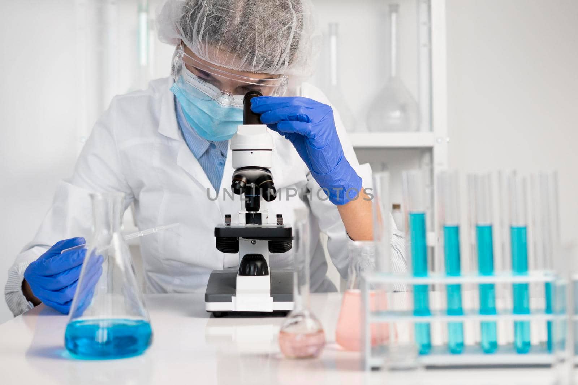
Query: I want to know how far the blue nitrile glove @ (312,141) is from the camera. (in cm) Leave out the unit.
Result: 127.5
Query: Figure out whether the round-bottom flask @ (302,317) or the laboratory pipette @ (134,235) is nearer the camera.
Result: round-bottom flask
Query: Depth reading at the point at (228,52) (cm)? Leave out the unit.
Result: 128.6
